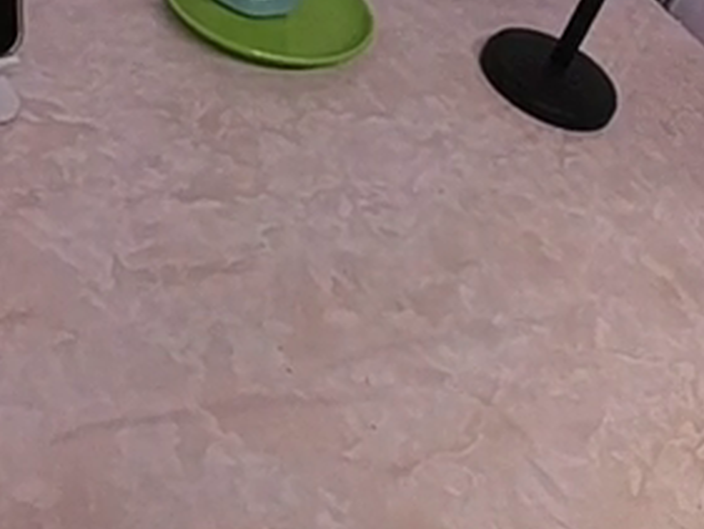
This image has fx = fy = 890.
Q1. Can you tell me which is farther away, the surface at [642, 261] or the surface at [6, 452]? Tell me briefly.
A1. The surface at [642, 261] is further.

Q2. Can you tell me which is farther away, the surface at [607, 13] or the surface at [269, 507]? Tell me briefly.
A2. The surface at [607, 13] is further.

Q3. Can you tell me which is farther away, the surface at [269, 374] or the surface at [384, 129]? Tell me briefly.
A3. The surface at [384, 129] is further.

